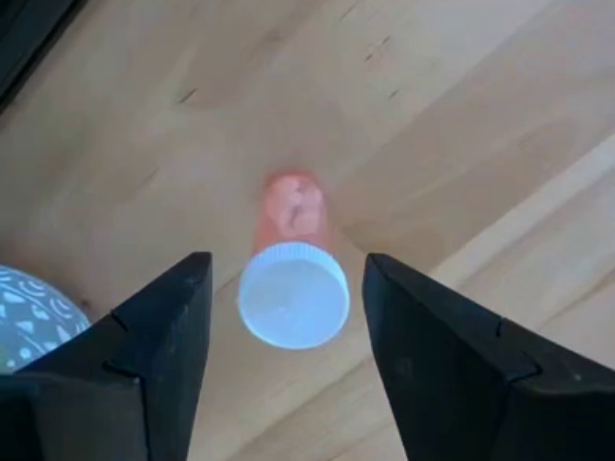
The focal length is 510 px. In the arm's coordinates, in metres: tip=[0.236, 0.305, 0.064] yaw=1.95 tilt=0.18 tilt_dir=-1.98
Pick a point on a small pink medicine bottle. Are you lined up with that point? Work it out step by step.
Small pink medicine bottle: pixel (293, 299)
Spot straight below the gripper: (290, 273)
Offset right in the picture ≈ 0.001 m
Offset up in the picture ≈ -0.007 m
Picture right, in the arm's axes = (cos(yaw), sin(yaw)) = (cos(1.95), sin(1.95)) = (-0.370, 0.929)
Picture up, in the arm's axes = (-sin(yaw), cos(yaw)) = (-0.929, -0.370)
Move = offset right × picture right + offset up × picture up = 0.001 × (-0.370, 0.929) + (-0.007) × (-0.929, -0.370) = (0.006, 0.004) m
Target = tip + move = (0.236, 0.305) + (0.006, 0.004) = (0.242, 0.309) m
Distance to move = √(0.006² + 0.004²) = 0.007 m
Lined up (within 0.02 m)? 0.007 < 0.02, so yes
